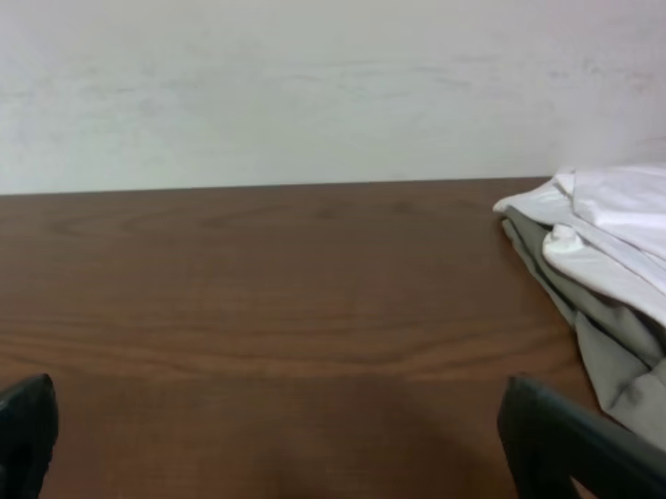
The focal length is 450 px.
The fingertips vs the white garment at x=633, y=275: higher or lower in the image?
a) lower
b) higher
a) lower

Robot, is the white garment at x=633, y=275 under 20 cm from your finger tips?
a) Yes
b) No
b) No

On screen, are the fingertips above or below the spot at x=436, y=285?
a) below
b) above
a) below

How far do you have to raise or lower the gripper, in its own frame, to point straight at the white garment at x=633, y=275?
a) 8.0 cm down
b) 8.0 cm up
a) 8.0 cm down

